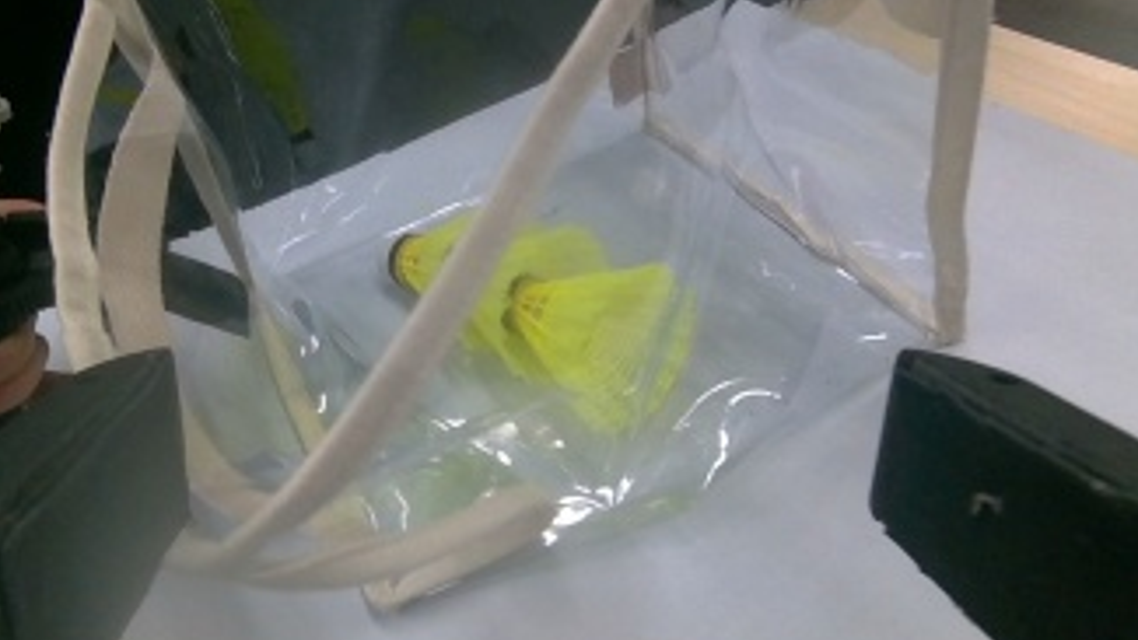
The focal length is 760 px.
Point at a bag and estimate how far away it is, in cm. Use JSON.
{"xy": [554, 145], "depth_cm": 15.8}
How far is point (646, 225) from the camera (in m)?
0.38
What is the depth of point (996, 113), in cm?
38.3
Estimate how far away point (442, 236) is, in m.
0.35
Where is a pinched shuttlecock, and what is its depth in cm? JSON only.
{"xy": [604, 323], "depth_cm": 29.3}
